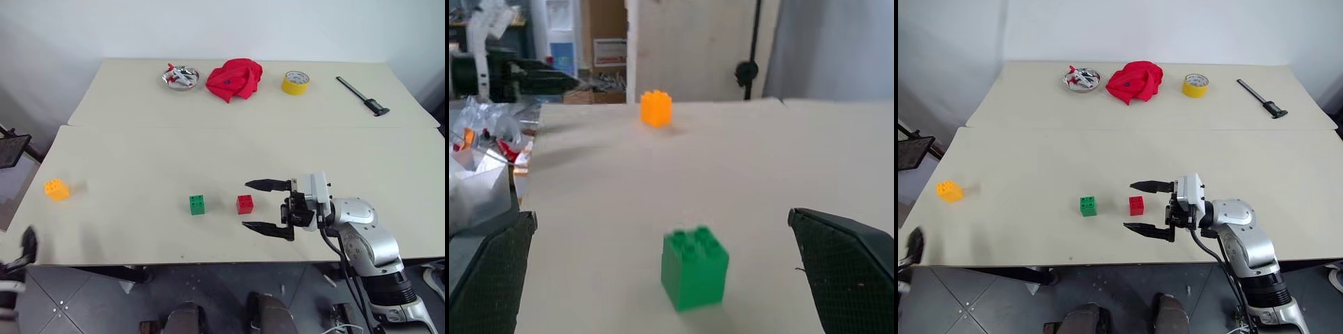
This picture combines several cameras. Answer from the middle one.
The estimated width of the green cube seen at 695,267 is 4.5 centimeters.
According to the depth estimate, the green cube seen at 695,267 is 22.9 centimeters from the camera.
